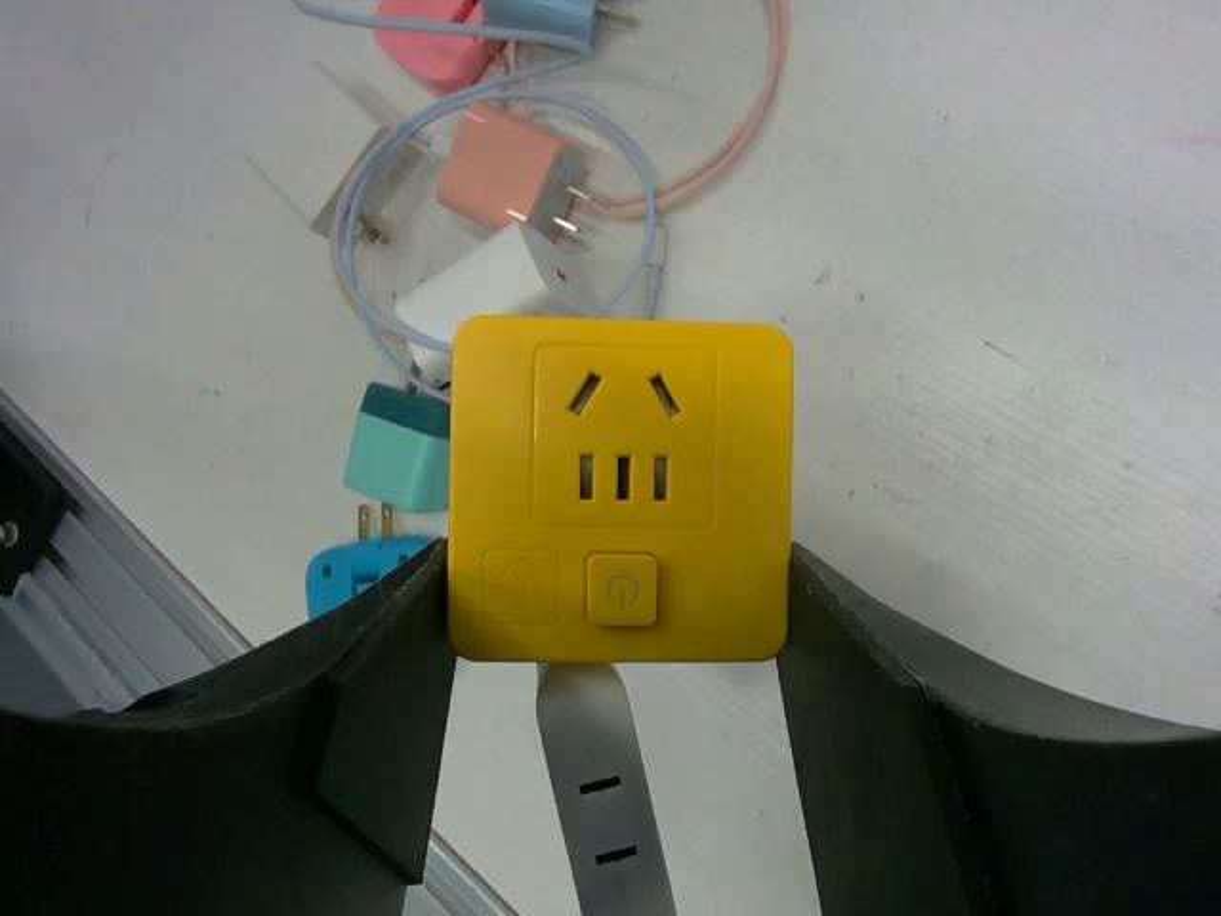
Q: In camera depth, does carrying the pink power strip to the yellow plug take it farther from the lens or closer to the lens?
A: closer
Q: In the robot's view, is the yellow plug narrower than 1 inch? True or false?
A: false
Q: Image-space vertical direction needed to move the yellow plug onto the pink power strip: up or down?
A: up
